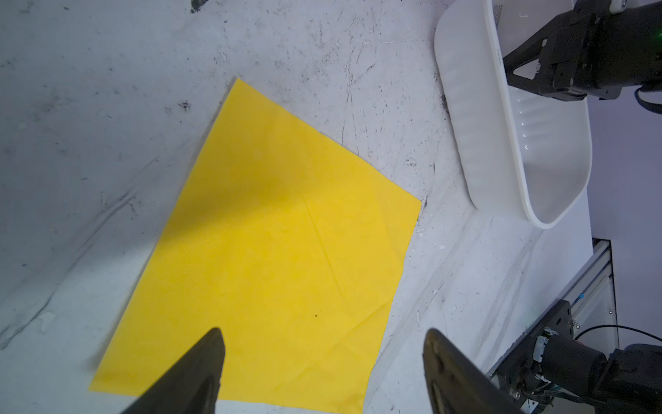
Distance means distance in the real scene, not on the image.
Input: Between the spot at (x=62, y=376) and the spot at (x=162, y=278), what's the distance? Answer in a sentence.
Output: In the real scene, the spot at (x=62, y=376) and the spot at (x=162, y=278) are separated by 66 millimeters, point to point.
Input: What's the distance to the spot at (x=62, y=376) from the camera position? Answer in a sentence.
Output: The spot at (x=62, y=376) lies at roughly 132 millimeters from the camera.
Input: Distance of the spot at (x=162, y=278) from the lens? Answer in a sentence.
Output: The spot at (x=162, y=278) has a depth from the camera of 152 millimeters.
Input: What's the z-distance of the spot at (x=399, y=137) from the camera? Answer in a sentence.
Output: The distance from the camera to the spot at (x=399, y=137) is 242 millimeters.
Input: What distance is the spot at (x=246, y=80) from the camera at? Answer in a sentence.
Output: The range from the camera to the spot at (x=246, y=80) is 173 millimeters.
